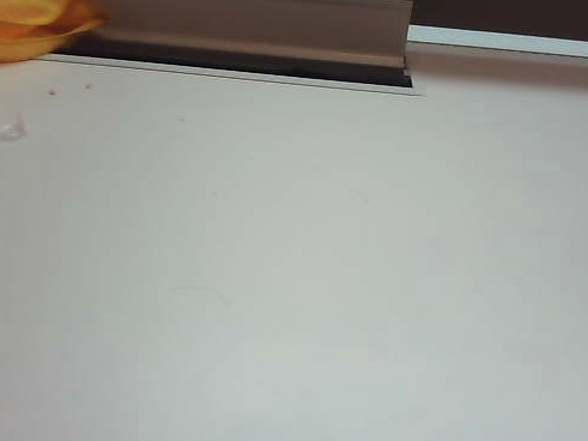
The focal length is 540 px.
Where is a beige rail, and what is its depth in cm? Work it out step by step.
Location: (241, 18)
Edges: (98, 5), (407, 34)
Span in the image = √((407 − 98)² + (34 − 5)²) = 310 px
True span ≈ 32.5 cm
Distance from the camera = focal length × true span ÷ span in the image = 540 × 32.5 ÷ 310 = 56.6 cm
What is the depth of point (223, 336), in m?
0.265
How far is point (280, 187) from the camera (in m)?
0.373
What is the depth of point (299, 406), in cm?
23.7
